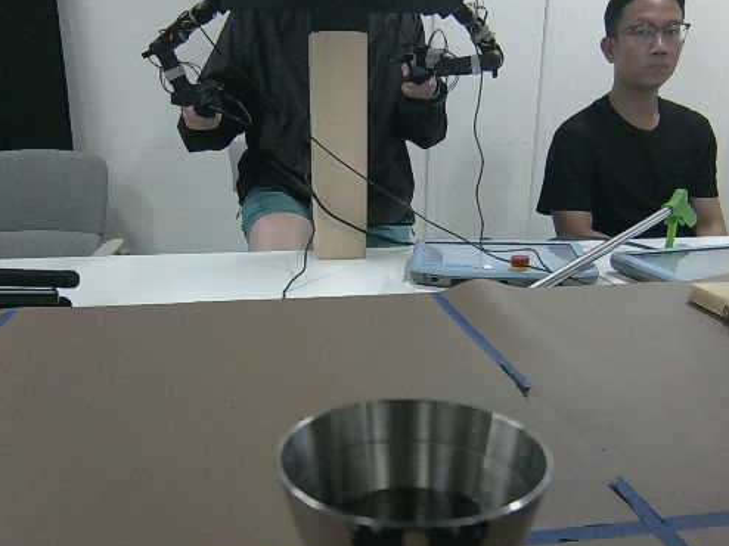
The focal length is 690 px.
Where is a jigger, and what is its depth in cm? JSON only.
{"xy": [415, 495], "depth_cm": 18.2}
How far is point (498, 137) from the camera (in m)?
2.60
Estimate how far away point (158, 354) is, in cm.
53.3
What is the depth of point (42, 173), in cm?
210.1
